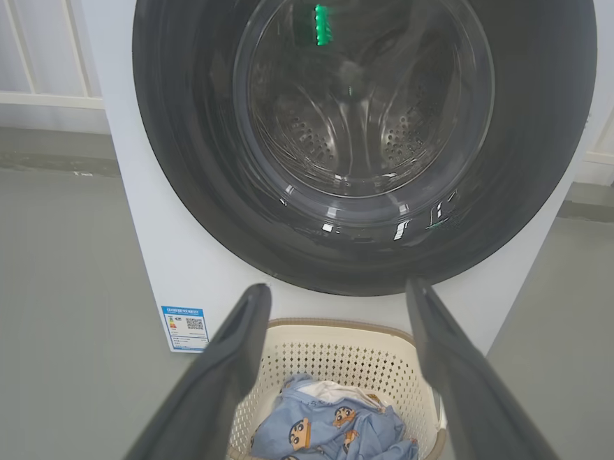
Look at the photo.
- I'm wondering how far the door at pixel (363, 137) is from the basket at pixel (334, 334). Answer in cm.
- 30.0 cm
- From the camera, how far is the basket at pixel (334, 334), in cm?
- 54.1 cm
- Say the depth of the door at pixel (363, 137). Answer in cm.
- 43.9 cm
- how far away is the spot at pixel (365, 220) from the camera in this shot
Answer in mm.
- 462 mm
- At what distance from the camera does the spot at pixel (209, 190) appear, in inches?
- 16.4 in
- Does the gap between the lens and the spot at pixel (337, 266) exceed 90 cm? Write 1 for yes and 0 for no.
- 0
